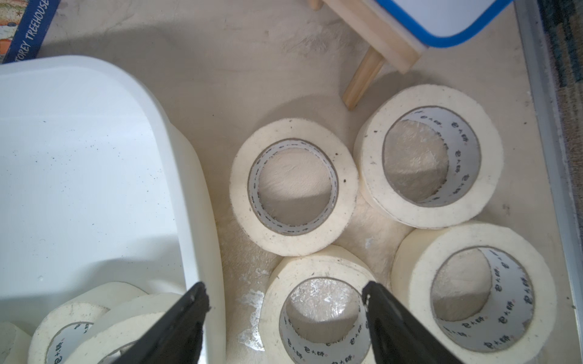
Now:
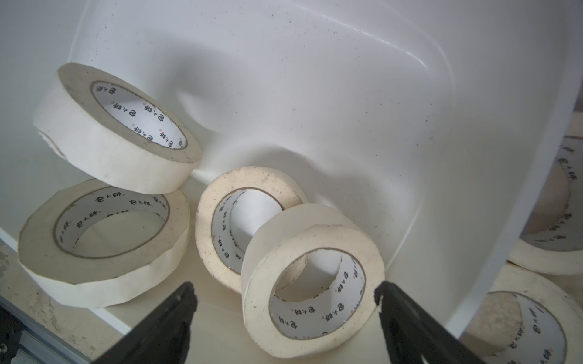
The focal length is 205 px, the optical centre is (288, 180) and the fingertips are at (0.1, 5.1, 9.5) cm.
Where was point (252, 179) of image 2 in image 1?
[61, 319]
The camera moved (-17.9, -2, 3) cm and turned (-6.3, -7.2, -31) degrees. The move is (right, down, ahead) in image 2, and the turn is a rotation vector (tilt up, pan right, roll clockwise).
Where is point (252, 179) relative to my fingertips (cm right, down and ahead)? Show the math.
Match in image 1: (61, 319)
Lens distortion: small
With the camera's turn undone = (61, 319) rotated by (6.3, 7.2, 31) degrees = (91, 168)
Shift in x = 91 - 252 = -161 px
Pixels from centre = 91 - 288 = -197 px
Depth = (focal length * move right - pixels from centre * move ahead) / shift = (205 * (-17.9) - (-197) * 3) / (-161) = (-3669.5 - (-591)) / (-161) = -3078.5 / (-161) = 19.1 cm
Right of the camera = (x - centre x) * depth / focal length = (252 - 288) * 19.1 / 205 = -3.4 cm
Down from the camera = (y - centre y) * depth / focal length = (179 - 180) * 19.1 / 205 = -0.1 cm
From the fingertips = (right, down, depth) - fingertips = (-3.4, -0.1, 19.1) - (0.1, 5.1, 9.5) = (-3.5, -5.2, 9.6) cm
If I closed now, would that point be between the fingertips? no
